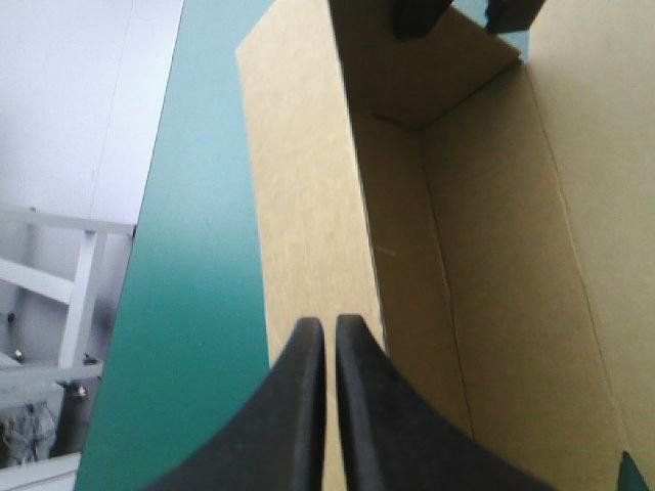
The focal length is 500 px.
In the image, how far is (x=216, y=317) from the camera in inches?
21.66

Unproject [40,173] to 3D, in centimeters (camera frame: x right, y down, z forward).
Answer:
(-124.6, -20.8, 225.3)

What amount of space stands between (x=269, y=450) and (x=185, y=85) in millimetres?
624

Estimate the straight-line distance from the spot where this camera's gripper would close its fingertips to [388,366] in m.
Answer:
0.031

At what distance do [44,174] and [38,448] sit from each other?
111.1cm

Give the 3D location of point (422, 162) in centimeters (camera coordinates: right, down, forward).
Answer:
(7.1, -4.2, 36.5)

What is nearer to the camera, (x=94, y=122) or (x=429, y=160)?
(x=429, y=160)

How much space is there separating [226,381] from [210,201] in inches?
7.82

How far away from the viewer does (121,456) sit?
2.016 feet

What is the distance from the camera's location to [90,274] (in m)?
1.596

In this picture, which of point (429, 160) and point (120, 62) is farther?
point (120, 62)

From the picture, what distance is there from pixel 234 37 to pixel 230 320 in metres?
0.325

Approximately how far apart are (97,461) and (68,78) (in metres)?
2.008

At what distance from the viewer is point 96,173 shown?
1979 millimetres

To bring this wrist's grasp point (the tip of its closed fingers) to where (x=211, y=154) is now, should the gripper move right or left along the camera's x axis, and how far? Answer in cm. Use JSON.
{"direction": "left", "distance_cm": 13.2}

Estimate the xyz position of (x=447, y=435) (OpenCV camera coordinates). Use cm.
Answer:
(1.7, 3.0, 7.0)

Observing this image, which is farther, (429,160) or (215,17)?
(215,17)

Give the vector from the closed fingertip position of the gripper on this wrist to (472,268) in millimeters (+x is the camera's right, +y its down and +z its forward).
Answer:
(94, -1, 204)

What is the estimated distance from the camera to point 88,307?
1604mm

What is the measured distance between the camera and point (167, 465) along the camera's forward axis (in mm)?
563

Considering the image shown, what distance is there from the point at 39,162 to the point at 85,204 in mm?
482

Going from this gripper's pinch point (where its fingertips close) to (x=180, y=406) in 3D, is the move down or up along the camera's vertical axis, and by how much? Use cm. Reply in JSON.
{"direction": "down", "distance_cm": 17.5}

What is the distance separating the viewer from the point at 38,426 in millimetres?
1863

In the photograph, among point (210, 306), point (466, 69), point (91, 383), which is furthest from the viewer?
point (91, 383)

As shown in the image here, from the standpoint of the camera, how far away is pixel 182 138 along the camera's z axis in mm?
624

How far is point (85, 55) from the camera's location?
2.162 meters

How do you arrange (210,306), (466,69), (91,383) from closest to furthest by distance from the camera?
(466,69) → (210,306) → (91,383)
